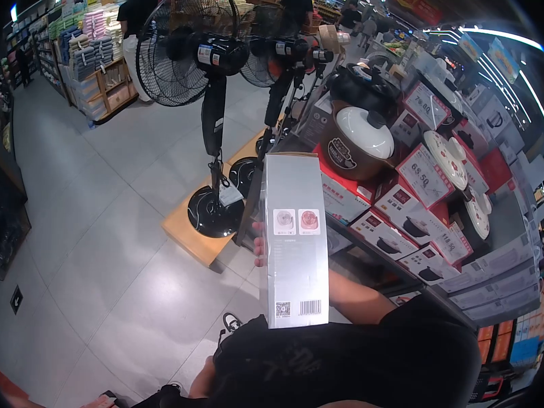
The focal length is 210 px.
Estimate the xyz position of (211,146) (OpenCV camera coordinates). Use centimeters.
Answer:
(-23.4, -22.8, 77.6)

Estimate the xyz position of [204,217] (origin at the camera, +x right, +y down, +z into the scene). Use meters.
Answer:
(-0.461, 0.095, 1.390)

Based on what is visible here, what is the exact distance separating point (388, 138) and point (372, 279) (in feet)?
2.627

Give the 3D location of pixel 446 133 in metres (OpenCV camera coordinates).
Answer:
(0.665, -0.268, 0.549)

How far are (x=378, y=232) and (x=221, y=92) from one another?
665 millimetres

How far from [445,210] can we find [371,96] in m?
0.454

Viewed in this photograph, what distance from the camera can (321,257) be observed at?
0.782ft

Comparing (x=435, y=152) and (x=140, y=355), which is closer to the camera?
(x=435, y=152)

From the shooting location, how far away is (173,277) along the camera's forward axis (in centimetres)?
119.4

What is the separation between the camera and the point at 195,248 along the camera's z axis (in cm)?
114.8

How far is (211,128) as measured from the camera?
2.242ft

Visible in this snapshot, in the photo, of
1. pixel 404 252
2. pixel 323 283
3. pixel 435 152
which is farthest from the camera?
pixel 404 252

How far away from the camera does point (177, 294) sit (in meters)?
1.138

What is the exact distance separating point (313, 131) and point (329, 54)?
87.2 cm

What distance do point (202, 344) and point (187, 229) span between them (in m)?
0.740

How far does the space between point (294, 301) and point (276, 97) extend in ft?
2.982

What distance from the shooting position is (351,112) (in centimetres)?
53.6

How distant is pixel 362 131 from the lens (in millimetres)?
511

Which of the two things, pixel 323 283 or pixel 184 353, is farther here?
pixel 184 353

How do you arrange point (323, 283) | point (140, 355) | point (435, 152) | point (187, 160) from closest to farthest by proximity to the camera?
1. point (323, 283)
2. point (435, 152)
3. point (140, 355)
4. point (187, 160)

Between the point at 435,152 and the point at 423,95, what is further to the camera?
the point at 423,95

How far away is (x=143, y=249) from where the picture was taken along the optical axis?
3.857ft

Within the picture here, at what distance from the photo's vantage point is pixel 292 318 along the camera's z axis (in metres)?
0.210
